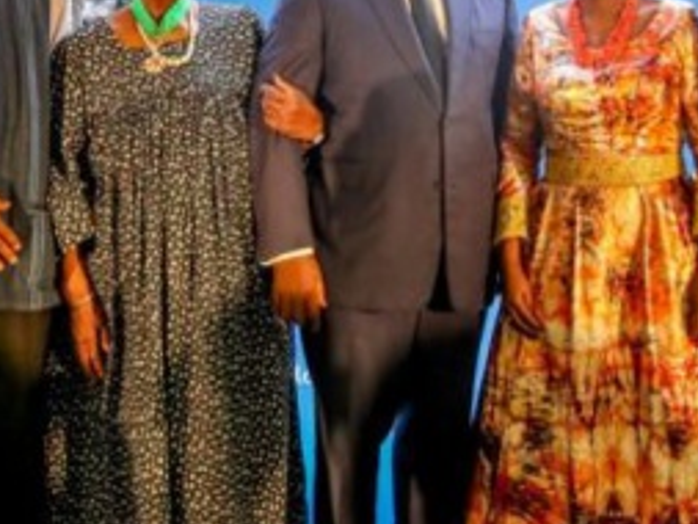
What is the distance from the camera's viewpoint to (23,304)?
278 cm

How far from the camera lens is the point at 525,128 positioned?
288cm

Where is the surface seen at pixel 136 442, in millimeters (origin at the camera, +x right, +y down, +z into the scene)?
(-484, 410, 2911)

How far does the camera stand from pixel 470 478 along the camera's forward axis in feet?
10.0

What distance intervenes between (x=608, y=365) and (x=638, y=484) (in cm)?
27

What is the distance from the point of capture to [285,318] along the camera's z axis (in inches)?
113

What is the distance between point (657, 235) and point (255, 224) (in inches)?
35.4

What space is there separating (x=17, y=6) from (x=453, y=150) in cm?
102

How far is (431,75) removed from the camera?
2.85 meters

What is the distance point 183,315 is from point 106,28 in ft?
2.22

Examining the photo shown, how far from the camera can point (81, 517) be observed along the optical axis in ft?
9.81

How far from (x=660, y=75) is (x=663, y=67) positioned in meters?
0.02

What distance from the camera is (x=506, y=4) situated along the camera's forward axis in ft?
9.81

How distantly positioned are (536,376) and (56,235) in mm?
1117

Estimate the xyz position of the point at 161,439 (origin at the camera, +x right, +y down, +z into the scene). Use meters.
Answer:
(-0.43, 0.40, 2.91)

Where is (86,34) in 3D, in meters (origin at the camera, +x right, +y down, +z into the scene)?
(-0.60, -0.52, 2.87)

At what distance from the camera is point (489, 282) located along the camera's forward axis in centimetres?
297

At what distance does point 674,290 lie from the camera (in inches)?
107
